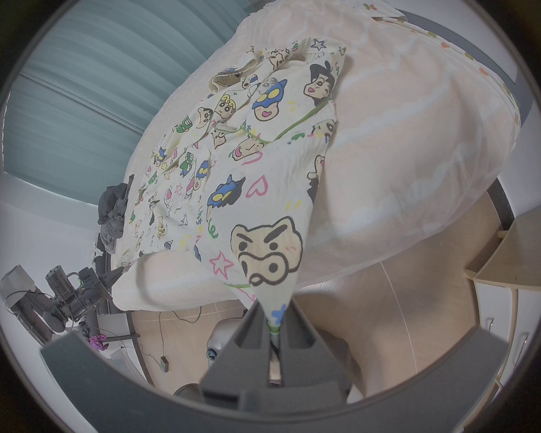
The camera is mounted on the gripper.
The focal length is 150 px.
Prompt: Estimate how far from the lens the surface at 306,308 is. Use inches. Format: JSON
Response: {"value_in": 19.2}

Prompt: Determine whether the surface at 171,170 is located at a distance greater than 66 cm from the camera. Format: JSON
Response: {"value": false}

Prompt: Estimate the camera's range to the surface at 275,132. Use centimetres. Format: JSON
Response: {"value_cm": 13.9}

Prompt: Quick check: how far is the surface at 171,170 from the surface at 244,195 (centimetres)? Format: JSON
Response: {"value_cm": 27.0}

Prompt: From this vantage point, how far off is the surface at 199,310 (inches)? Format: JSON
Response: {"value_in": 29.5}

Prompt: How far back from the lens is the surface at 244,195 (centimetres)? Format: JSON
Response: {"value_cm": 11.7}

